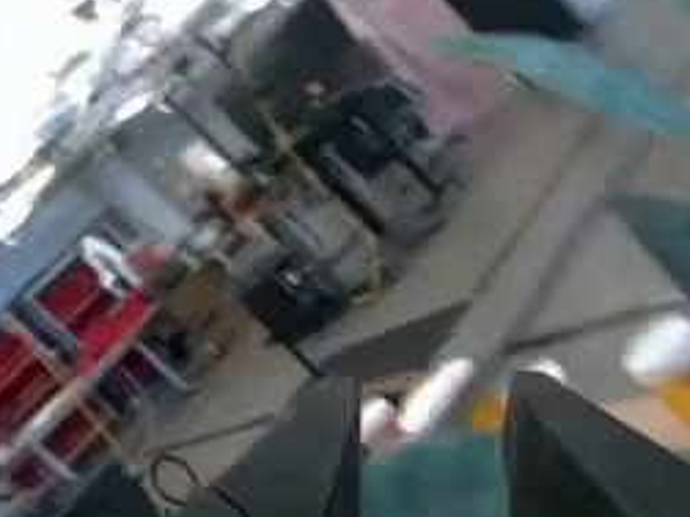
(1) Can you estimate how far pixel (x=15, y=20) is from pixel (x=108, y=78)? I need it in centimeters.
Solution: Just about 52.7 centimeters.
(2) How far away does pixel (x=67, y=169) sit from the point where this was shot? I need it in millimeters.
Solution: Estimated at 4730 millimeters.
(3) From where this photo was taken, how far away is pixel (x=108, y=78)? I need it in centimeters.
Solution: The depth is 467.3 centimeters.
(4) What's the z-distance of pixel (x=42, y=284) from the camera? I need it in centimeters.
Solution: Approximately 460.9 centimeters.
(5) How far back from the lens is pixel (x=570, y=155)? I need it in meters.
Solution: Roughly 3.720 meters.
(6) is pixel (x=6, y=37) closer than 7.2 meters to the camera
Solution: yes
